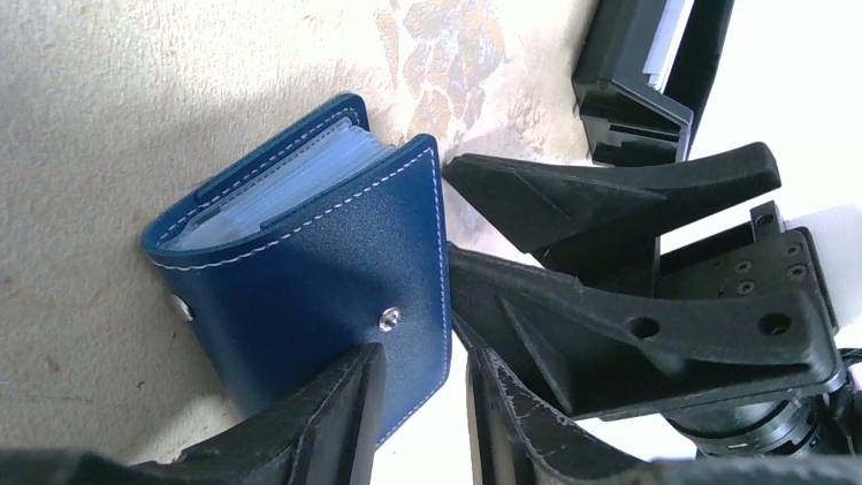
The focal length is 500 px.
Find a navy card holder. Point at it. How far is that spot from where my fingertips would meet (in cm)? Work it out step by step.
Where the fingertips would meet: pixel (421, 355), depth: about 14.8 cm
Navy card holder: pixel (296, 251), depth: about 10.9 cm
Ahead = object depth - fingertip depth = 10.9 - 14.8 = -3.9 cm
Right of the fingertips: about -2.5 cm
Down from the fingertips: about -2.9 cm
Distance = sqrt(ahead^2 + right^2 + down^2) = sqrt((-3.9)^2 + (-2.5)^2 + (-2.9)^2) = 5.5 cm
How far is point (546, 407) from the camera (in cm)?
9.6
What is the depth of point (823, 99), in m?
0.585
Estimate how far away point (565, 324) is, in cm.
16.4
